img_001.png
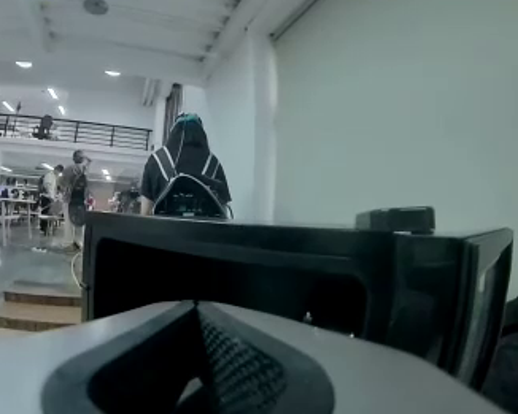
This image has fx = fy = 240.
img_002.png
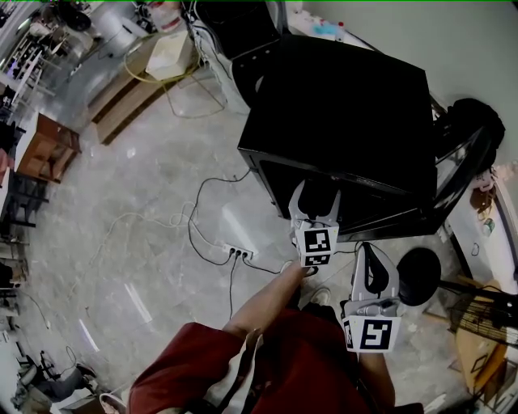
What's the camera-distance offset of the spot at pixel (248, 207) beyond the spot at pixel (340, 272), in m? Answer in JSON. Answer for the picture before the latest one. {"value_m": 1.59}
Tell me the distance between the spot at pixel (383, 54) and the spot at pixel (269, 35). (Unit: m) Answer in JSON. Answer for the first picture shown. {"value_m": 1.18}
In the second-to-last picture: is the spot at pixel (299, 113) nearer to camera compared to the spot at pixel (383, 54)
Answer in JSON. {"value": false}
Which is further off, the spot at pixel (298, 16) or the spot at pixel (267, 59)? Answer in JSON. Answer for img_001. {"value": "spot at pixel (267, 59)"}
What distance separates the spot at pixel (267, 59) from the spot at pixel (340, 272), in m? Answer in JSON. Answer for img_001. {"value_m": 2.07}
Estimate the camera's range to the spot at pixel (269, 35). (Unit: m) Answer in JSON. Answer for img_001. {"value_m": 1.83}
